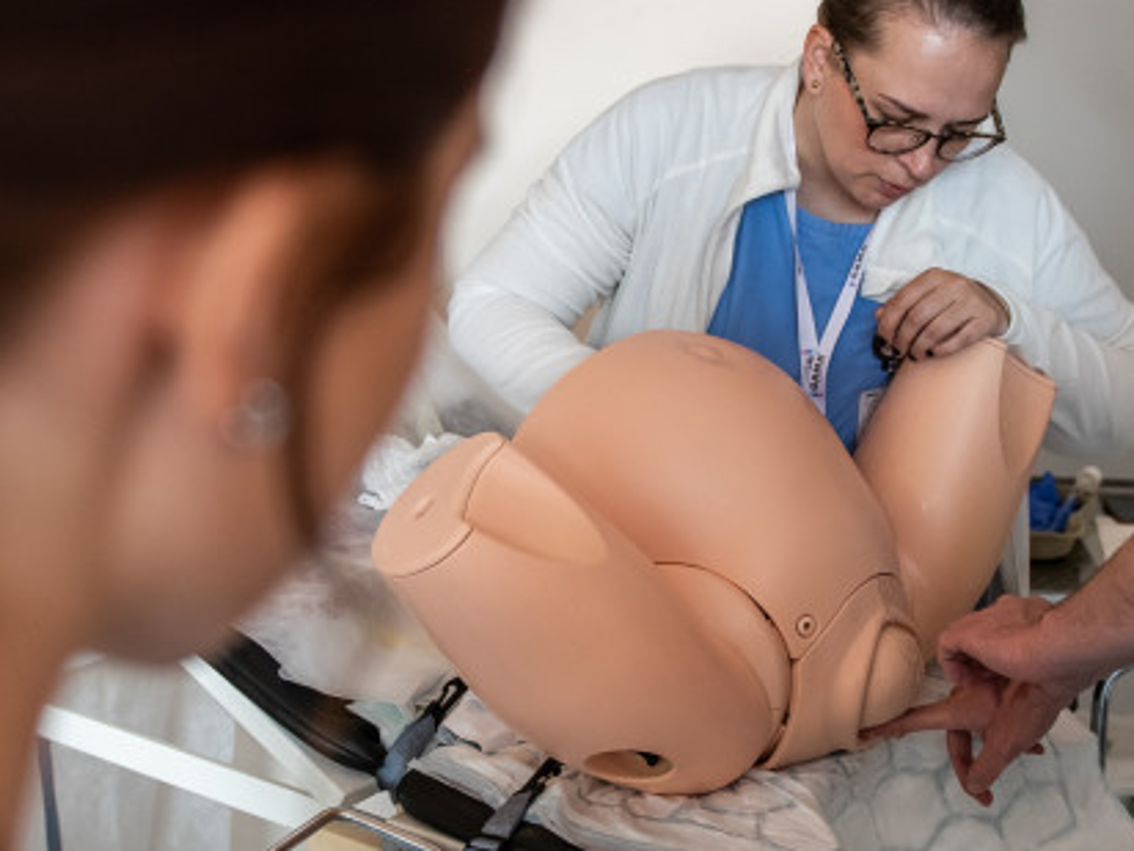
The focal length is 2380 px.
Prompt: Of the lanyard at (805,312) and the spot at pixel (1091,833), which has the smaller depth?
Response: The spot at pixel (1091,833), by the look of it.

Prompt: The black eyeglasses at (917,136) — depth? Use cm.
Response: Depth: 202.1 cm.

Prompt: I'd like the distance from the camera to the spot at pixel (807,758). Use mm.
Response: Around 1618 mm.

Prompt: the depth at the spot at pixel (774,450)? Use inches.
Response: That's 62.4 in.

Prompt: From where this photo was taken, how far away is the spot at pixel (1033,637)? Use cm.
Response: About 160.4 cm from the camera.

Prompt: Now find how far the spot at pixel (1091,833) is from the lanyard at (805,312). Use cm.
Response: My estimate is 62.7 cm.

